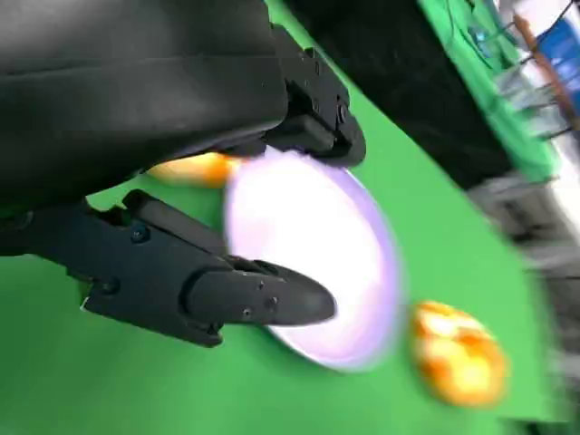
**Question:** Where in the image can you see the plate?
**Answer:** (x=308, y=254)

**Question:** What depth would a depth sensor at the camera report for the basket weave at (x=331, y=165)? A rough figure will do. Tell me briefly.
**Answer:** I'd need a view that shows the basket weave, and this one doesn't.

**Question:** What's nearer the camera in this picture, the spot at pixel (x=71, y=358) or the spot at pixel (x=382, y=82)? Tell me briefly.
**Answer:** I'd say the spot at pixel (x=71, y=358).

